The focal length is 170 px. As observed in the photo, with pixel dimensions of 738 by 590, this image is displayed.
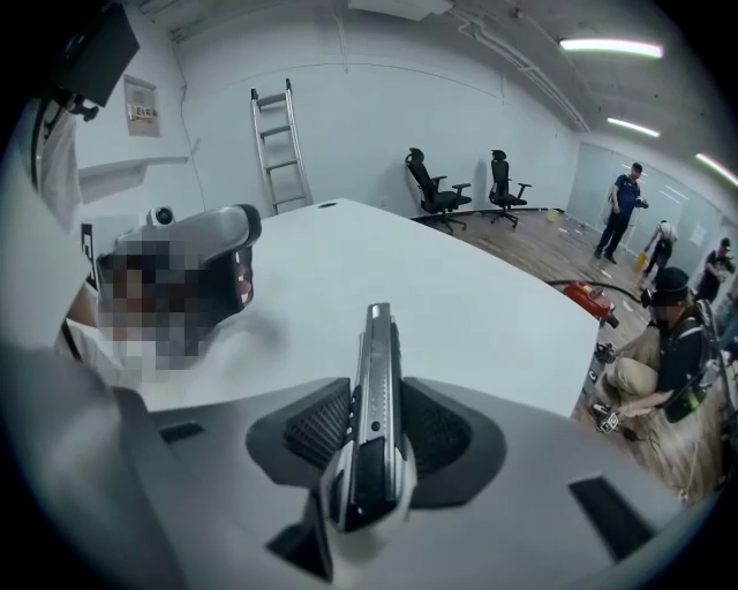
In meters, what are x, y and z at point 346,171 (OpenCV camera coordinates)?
(-0.320, -1.454, 1.835)

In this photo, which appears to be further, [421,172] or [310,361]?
[421,172]

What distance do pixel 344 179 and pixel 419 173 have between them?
891 millimetres

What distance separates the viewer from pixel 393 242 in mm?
309

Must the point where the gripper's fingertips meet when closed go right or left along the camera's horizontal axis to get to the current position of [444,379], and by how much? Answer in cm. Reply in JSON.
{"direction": "right", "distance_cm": 6.2}

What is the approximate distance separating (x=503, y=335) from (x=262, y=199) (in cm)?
234.5

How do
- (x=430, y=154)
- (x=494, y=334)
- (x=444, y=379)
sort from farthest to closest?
(x=430, y=154)
(x=494, y=334)
(x=444, y=379)

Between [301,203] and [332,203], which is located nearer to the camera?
[332,203]

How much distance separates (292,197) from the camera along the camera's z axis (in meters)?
1.64

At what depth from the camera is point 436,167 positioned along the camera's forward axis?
6.931 ft

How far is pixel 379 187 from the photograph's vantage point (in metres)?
2.08

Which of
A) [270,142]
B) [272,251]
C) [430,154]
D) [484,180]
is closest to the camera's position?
[272,251]

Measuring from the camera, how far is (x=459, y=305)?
181mm

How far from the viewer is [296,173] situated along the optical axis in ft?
5.27

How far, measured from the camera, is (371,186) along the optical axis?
6.694 feet

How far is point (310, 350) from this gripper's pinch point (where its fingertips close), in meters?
0.07

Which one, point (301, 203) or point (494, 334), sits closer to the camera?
point (494, 334)

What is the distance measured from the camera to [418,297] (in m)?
0.20

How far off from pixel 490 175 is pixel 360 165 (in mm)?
2358

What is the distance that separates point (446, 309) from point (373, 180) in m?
2.33

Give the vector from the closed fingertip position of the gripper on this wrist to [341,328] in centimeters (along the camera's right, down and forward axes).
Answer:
(-2.5, -1.6, 6.5)

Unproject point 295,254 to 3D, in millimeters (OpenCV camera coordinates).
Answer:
(-148, -73, 314)

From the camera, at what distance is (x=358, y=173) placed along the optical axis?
6.212 feet

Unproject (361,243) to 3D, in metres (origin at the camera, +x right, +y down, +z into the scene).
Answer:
(-0.022, -0.090, 0.317)

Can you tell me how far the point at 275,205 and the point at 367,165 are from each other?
1192 millimetres

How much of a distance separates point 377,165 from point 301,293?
2.31m
